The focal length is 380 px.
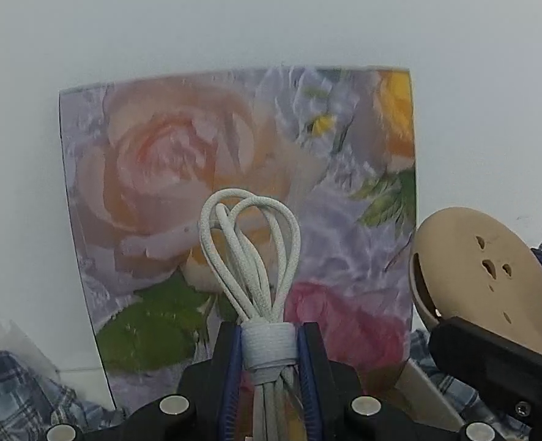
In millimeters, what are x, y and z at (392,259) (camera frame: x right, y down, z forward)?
(108, 34, 323)

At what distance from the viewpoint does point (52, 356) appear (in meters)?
0.35

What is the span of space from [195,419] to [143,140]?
237 millimetres

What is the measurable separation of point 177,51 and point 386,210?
219 mm

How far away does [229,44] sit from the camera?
280 millimetres

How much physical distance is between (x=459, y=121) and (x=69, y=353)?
0.49 meters

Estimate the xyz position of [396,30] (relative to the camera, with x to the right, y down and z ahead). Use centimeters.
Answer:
(11.7, -17.8, 30.5)

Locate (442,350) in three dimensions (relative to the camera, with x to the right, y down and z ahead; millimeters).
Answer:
(51, 38, 98)

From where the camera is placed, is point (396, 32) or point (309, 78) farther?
point (396, 32)

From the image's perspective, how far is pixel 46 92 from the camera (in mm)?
256

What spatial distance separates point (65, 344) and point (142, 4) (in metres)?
0.34

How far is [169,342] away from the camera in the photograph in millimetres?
300

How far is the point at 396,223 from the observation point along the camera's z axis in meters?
0.32

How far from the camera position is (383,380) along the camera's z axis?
31.5 centimetres

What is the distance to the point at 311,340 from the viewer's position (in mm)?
108

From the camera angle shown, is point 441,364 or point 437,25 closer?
point 441,364

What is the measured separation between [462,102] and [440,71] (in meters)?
0.04

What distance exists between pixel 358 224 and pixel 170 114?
176mm

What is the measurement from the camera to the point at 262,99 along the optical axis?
0.28 meters

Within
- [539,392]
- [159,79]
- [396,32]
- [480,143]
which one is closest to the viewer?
[539,392]

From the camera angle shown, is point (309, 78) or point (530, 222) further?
point (530, 222)

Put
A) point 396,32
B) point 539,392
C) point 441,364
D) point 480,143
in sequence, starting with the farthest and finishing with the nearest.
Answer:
1. point 480,143
2. point 396,32
3. point 441,364
4. point 539,392

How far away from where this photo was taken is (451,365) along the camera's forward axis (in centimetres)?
9.6
